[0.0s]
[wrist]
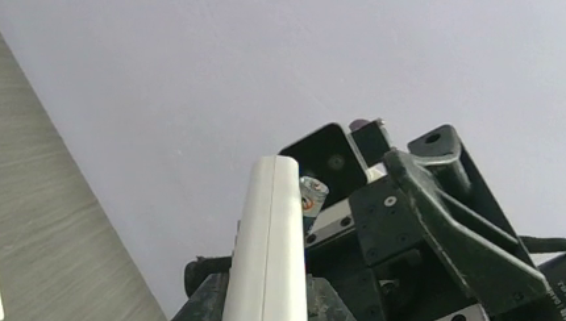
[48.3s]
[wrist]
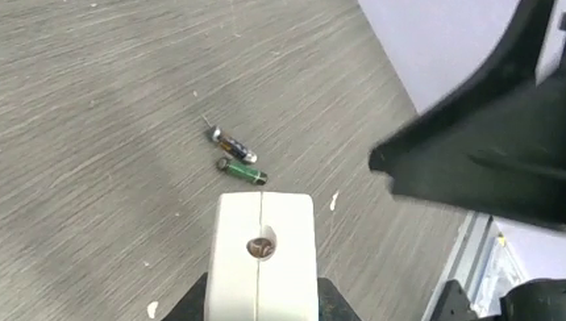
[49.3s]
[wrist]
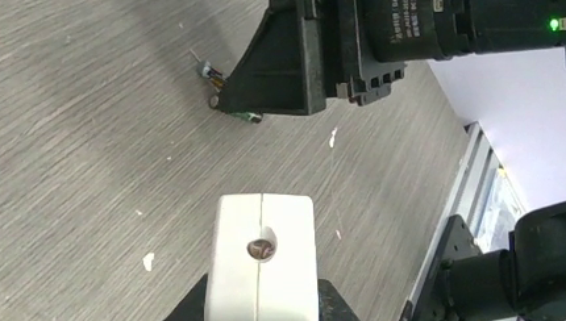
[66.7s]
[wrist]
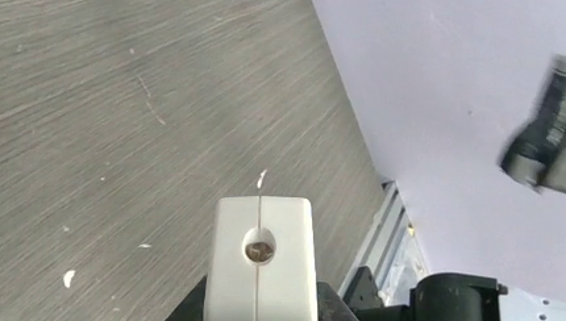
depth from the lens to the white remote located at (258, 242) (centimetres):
10.7
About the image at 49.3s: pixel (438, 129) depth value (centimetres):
67.6
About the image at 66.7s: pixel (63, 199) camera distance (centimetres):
31.7
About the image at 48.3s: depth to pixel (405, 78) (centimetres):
75.8
